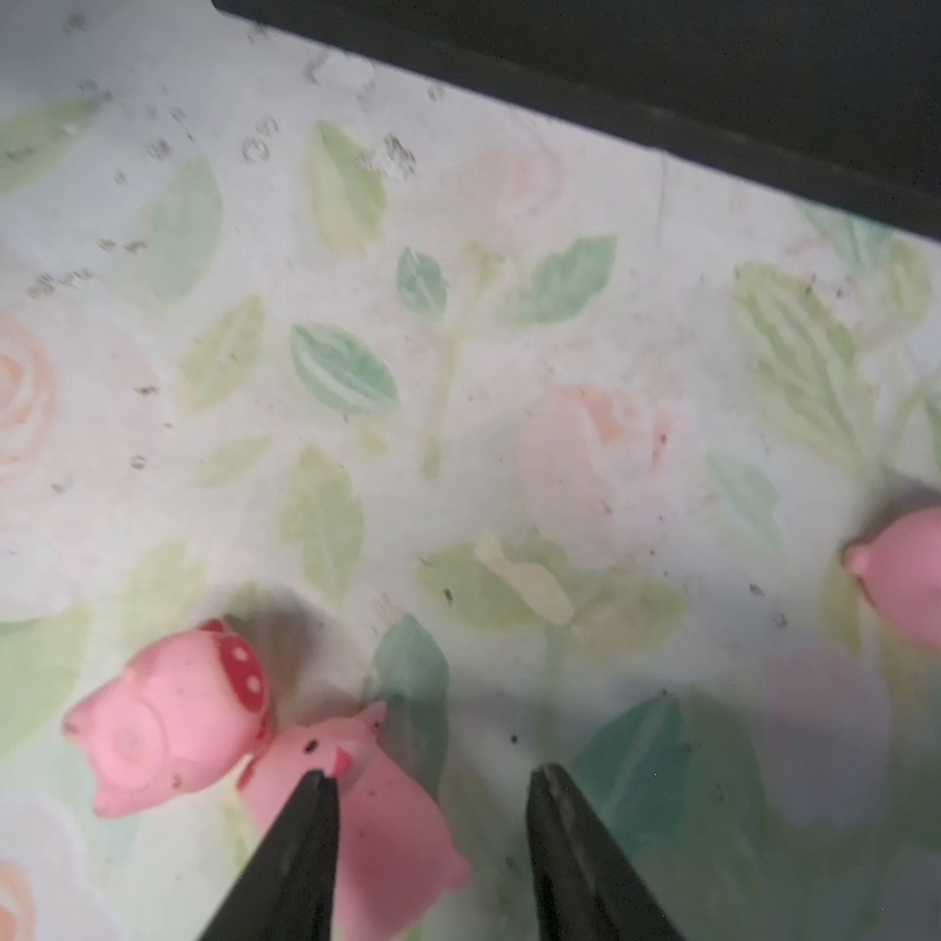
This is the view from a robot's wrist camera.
(1) If the pink pig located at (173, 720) were slid straight up to the top edge of the photo, would it still be in the left half?
Solution: yes
(2) Reading the photo left to right like a line of English text, do you come to the pink pig before or after the photo's centre?
Solution: before
